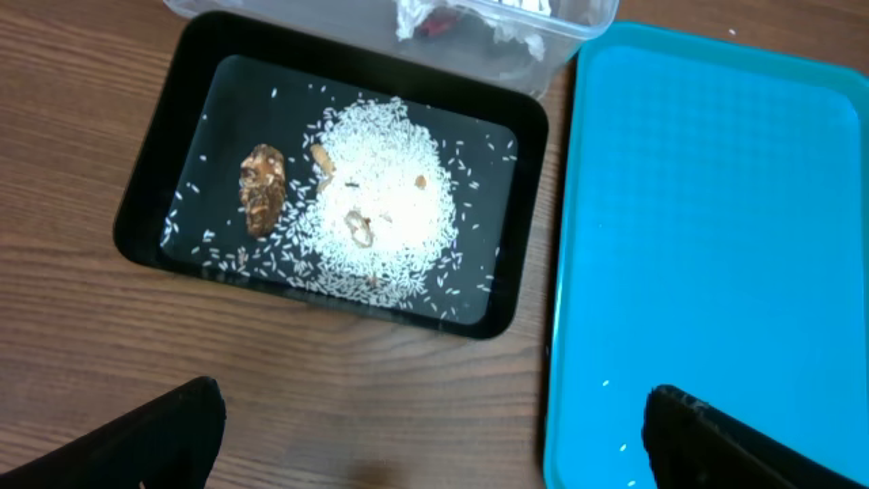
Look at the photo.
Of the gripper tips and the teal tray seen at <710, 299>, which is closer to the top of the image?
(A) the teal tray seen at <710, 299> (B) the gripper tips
A
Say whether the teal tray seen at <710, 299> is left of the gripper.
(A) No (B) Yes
A
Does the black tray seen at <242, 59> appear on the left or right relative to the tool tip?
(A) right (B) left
B
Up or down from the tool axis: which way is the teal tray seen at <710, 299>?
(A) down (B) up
A
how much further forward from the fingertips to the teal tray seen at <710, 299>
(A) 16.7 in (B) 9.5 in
B
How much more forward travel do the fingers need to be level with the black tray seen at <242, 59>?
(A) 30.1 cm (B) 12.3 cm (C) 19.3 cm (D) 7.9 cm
A
